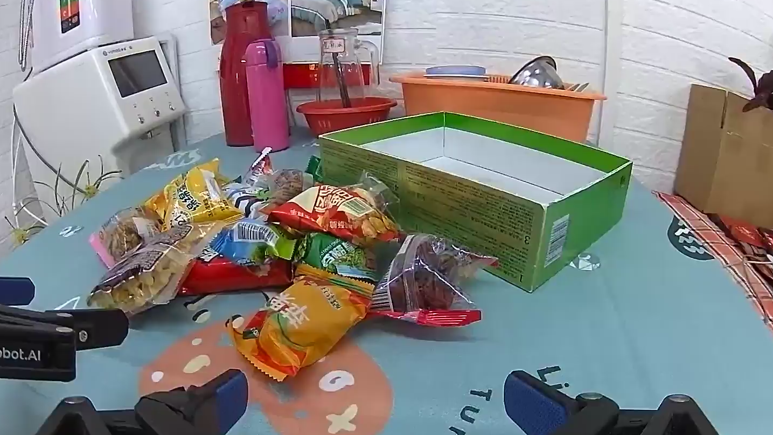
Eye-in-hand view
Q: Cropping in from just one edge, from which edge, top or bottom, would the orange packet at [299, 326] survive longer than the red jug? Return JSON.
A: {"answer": "top"}
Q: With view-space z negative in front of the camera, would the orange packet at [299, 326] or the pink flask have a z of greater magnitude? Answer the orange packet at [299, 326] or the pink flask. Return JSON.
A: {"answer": "the pink flask"}
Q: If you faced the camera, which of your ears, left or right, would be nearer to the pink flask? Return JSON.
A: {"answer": "right"}
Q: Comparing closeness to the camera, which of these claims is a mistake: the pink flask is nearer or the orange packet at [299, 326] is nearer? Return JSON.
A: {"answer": "the pink flask is nearer"}
